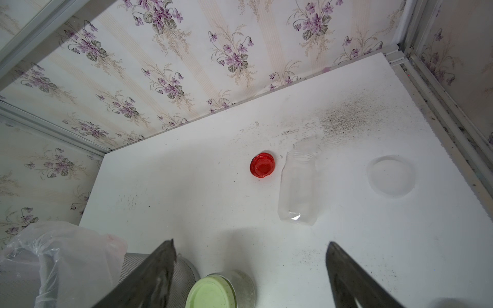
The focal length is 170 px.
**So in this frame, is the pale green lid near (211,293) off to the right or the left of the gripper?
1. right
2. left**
2

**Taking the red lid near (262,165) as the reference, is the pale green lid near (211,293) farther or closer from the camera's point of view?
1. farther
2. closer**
2

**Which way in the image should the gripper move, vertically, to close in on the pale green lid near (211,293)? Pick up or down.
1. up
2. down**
2

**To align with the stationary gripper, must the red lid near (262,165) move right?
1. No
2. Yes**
1

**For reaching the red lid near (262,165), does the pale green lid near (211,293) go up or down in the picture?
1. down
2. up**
2

